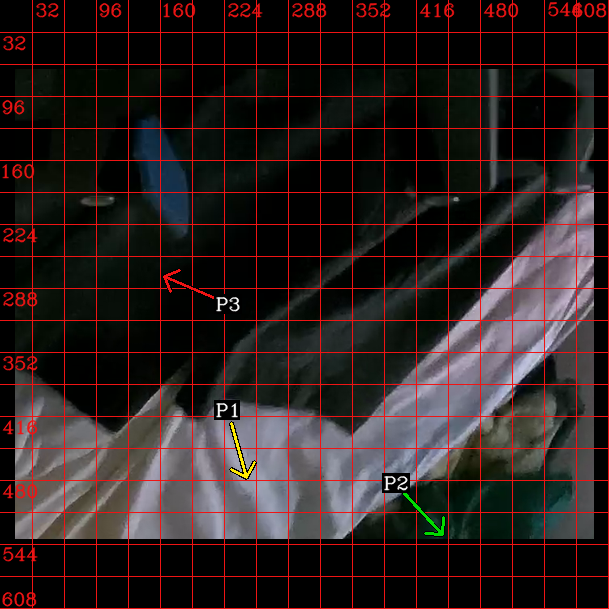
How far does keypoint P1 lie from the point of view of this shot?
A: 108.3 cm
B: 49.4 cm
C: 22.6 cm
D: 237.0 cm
B
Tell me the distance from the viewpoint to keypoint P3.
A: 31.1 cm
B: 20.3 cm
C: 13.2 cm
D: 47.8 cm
A
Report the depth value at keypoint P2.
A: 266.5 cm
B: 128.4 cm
B
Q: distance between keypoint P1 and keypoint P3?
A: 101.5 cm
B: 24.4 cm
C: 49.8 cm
B
